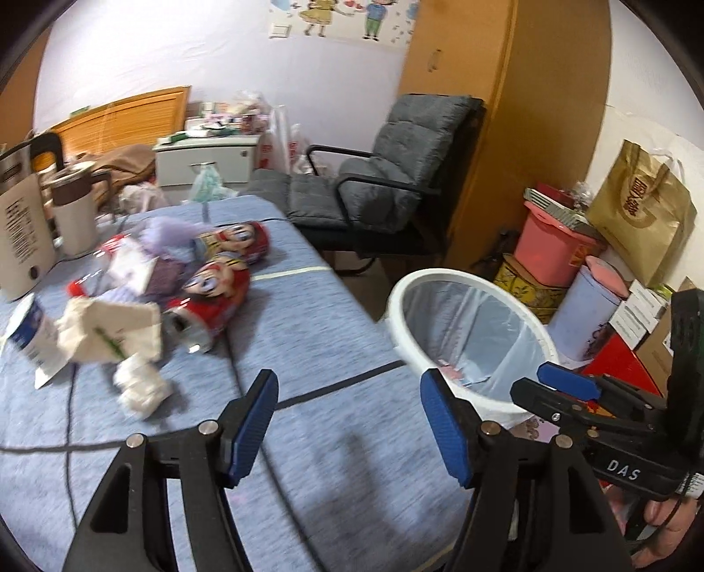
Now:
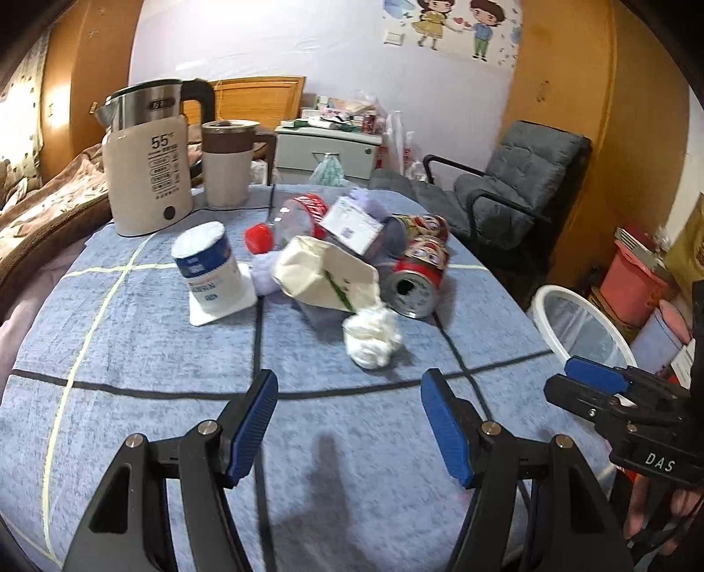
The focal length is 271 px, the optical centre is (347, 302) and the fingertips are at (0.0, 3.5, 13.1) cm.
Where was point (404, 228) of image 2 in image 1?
[205, 248]
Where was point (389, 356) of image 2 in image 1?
[153, 405]
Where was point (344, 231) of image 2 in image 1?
[128, 273]
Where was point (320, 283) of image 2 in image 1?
[87, 342]
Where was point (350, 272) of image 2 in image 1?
[121, 321]
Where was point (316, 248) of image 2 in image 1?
[79, 309]
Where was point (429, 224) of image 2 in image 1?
[239, 234]
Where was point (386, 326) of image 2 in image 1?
[136, 378]
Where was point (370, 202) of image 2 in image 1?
[164, 229]
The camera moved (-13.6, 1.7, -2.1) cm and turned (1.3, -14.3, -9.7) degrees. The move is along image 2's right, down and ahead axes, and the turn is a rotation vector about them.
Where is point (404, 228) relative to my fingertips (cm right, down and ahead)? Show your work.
Same point in image 1: (205, 248)
Lens distortion: too large to triangulate
Estimated depth ≈ 29.5 cm
Right of the camera ≈ 6.4 cm
Down from the camera ≈ -8.4 cm
From the fingertips = (right, down, depth) - fingertips = (6.4, -8.4, 29.5) - (0.0, 3.5, 13.1) = (6.4, -11.9, 16.4) cm
If I closed now, would that point be between the fingertips? no
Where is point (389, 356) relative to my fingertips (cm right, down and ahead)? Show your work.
Same point in image 1: (153, 405)
Lens distortion: too large to triangulate
Estimated depth ≈ 18.9 cm
Right of the camera = (x - centre x) · depth / focal length = (389 - 347) · 18.9 / 271 = 2.9 cm
Down from the camera = (y - centre y) · depth / focal length = (356 - 302) · 18.9 / 271 = 3.8 cm
From the fingertips = (right, down, depth) - fingertips = (2.9, 3.8, 18.9) - (0.0, 3.5, 13.1) = (2.9, 0.3, 5.8) cm
If I closed now, would that point be between the fingertips? no
